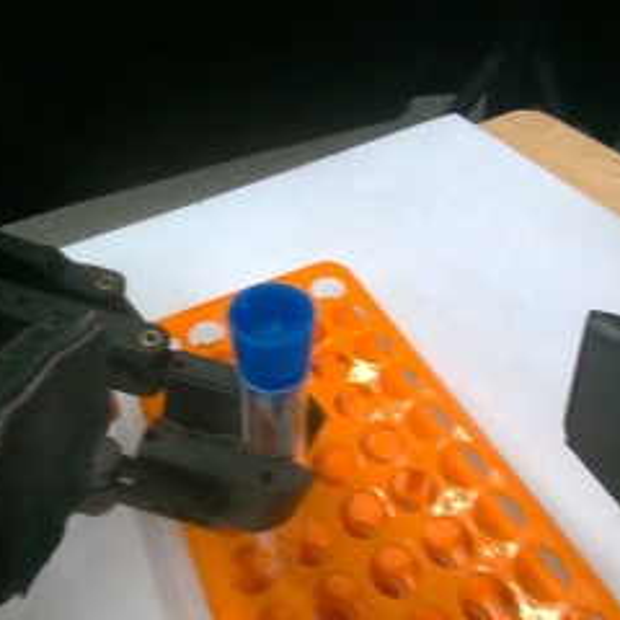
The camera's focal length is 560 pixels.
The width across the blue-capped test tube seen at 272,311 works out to 1.3cm.
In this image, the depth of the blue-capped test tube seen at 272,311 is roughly 10.7cm.
